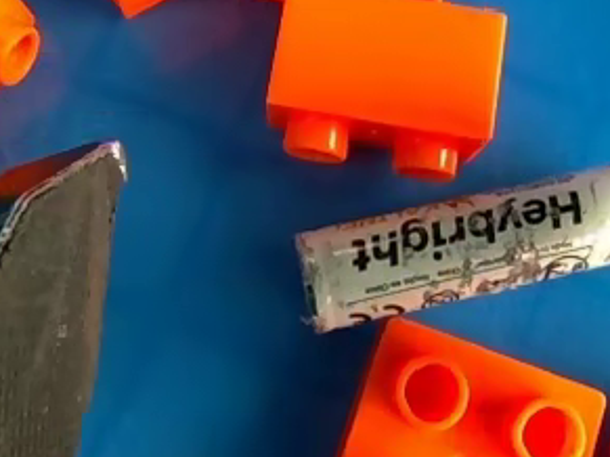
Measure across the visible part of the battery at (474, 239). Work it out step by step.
Physical size ≈ 1.3 cm
Opposite edges: (465, 197), (486, 291)
Size in the image = sqrt((486 - 465)^2 + (291 - 197)^2) = 96 px
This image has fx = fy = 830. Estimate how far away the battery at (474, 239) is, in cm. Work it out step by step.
Depth = focal length * physical size / size in the image = 830 * 1.3 / 96 = 11.2 cm
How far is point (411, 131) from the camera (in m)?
0.12
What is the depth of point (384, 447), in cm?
10.6
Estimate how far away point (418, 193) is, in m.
0.13
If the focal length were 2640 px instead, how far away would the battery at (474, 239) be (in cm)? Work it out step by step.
Depth = focal length * physical size / size in the image = 2640 * 1.3 / 96 = 35.8 cm
